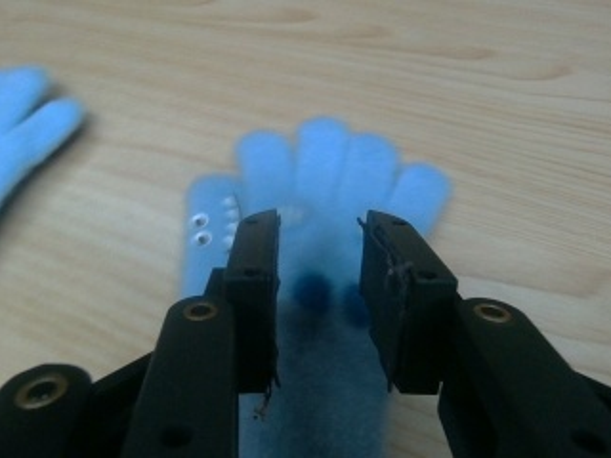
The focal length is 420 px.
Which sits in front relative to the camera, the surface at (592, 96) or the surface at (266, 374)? the surface at (266, 374)
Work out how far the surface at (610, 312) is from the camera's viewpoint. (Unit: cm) 13.9cm
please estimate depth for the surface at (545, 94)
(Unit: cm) 18.3cm
